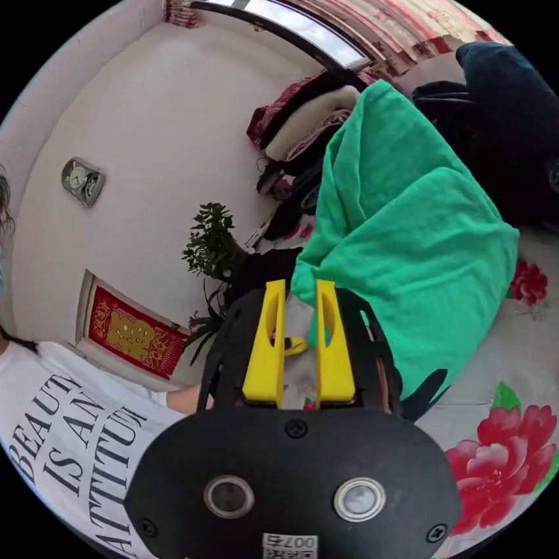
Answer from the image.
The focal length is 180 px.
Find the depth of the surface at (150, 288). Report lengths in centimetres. around 136.5 cm
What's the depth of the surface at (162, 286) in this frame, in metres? around 1.399 m
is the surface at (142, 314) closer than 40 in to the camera nope
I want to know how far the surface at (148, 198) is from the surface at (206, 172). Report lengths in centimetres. around 50.9 cm
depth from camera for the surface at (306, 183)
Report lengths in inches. around 25.5 in
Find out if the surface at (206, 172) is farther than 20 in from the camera yep
